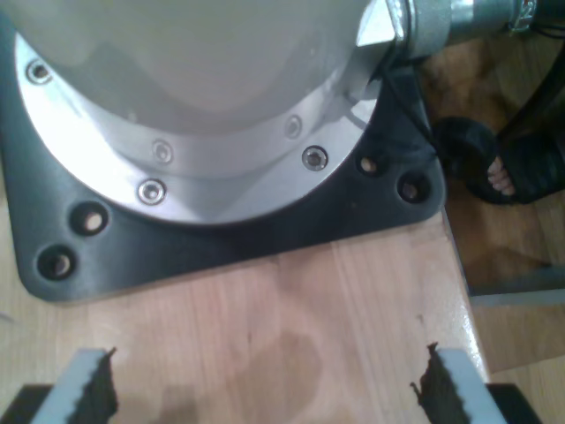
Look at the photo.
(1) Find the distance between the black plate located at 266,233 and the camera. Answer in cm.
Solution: 17.2 centimeters
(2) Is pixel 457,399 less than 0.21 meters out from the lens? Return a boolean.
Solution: True
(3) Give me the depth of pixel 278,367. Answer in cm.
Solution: 18.9 centimeters
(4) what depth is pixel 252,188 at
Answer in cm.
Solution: 15.7 centimeters
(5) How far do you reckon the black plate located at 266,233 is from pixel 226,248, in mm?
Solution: 14 millimeters
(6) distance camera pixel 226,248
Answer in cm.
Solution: 17.5 centimeters
